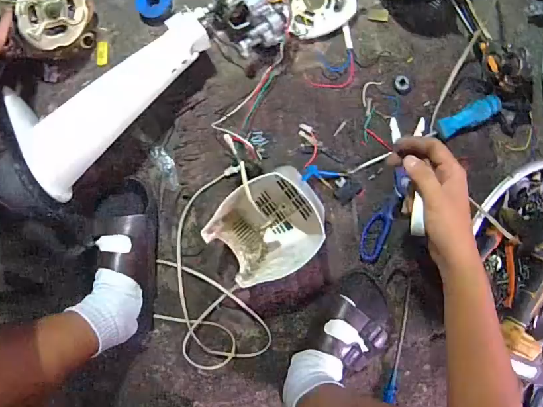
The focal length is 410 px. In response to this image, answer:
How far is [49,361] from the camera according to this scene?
357 mm

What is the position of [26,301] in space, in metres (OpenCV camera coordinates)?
(-0.317, 0.144, 0.466)

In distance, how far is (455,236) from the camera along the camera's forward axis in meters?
0.35

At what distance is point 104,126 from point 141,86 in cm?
6.8

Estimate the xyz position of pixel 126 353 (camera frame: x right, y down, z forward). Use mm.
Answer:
(-238, 268, 644)

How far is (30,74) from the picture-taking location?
0.56 meters

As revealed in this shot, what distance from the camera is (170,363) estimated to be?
65.0 centimetres

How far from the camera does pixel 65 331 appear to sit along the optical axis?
411mm

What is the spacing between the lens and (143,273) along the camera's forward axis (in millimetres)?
577

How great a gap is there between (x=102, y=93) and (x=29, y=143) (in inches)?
4.38

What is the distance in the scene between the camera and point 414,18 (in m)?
0.54

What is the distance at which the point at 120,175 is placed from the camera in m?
0.59

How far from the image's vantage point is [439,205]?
0.36 metres

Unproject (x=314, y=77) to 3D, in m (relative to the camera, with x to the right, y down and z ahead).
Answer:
(0.063, -0.177, 0.562)
